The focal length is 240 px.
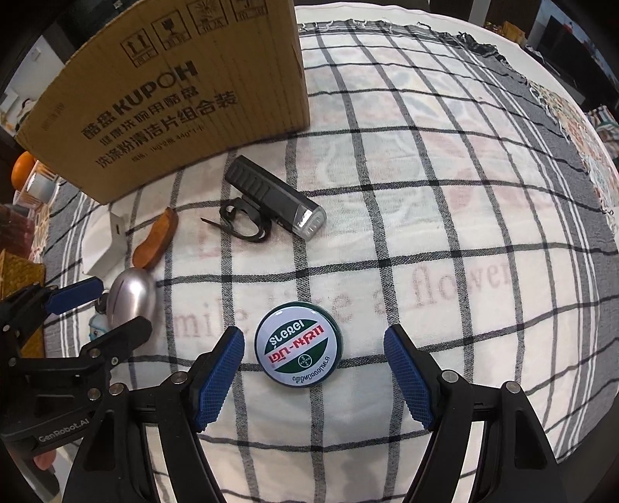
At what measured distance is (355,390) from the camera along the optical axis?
130 millimetres

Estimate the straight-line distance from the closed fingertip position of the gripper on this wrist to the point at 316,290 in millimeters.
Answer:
28

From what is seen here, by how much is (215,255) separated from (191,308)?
0.04 metres

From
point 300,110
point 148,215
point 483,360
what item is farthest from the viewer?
point 148,215

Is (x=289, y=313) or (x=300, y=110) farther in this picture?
(x=300, y=110)

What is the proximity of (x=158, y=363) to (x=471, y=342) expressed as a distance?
226 mm

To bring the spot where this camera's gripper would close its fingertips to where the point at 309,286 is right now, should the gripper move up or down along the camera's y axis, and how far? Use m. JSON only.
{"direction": "up", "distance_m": 0.024}

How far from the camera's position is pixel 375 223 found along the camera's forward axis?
15.2 cm

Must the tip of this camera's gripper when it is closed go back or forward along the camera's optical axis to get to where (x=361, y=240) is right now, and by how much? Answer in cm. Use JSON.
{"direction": "forward", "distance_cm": 2.1}

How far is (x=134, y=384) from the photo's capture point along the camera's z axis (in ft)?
0.46

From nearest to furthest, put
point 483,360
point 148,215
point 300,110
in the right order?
point 483,360 < point 300,110 < point 148,215

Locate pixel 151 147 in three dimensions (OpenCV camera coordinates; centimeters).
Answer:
(-12.7, -9.4, 13.9)

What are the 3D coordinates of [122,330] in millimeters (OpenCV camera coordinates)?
(-108, 36, 100)

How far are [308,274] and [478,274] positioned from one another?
12.0 cm

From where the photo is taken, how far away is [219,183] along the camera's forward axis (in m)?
0.17

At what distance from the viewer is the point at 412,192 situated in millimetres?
155

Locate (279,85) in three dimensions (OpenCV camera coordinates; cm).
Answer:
(-2.2, -11.8, 12.2)

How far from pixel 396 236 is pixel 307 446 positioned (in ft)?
0.49

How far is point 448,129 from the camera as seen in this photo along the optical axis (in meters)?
0.17

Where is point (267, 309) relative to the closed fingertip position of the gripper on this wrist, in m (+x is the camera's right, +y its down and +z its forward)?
(-0.030, -0.010, 0.017)

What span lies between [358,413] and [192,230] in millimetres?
174

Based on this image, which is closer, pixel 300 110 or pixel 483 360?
pixel 483 360

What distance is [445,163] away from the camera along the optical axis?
159 millimetres

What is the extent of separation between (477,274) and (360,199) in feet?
0.32

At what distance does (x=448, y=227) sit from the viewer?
14.7cm

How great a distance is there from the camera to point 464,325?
0.13m

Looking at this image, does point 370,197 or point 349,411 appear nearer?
point 349,411
